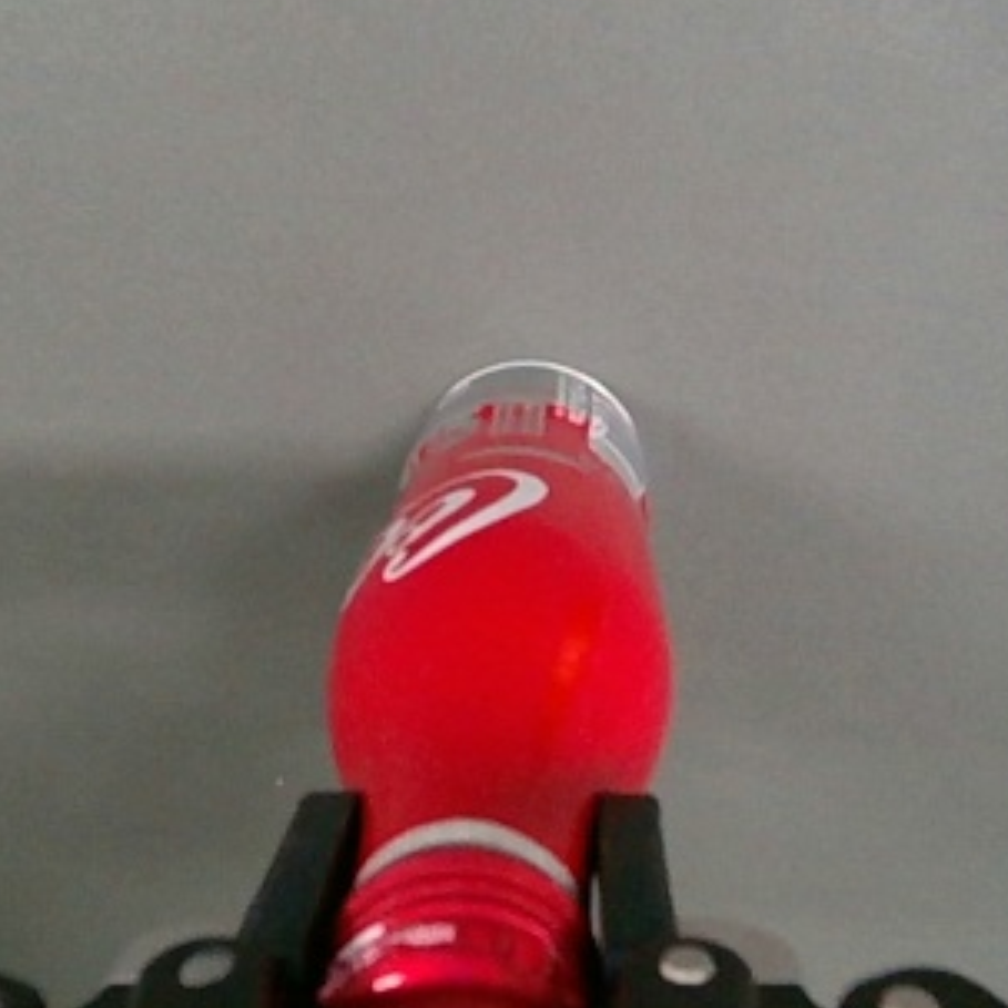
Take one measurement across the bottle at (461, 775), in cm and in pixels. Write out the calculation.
Actual size ≈ 3.8 cm
Edge pixels: (341, 772), (651, 780)
Apparent size = √((651 − 341)² + (780 − 772)²) = 310 px
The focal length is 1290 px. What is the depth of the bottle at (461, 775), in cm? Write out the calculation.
Depth = focal length × actual size ÷ apparent size = 1290 × 3.8 ÷ 310 = 15.8 cm
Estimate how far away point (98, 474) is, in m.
0.30
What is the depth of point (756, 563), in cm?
30.2
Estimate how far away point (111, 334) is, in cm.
28.7
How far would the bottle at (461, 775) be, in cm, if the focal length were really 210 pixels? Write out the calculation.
Depth = focal length × actual size ÷ apparent size = 210 × 3.8 ÷ 310 = 2.6 cm
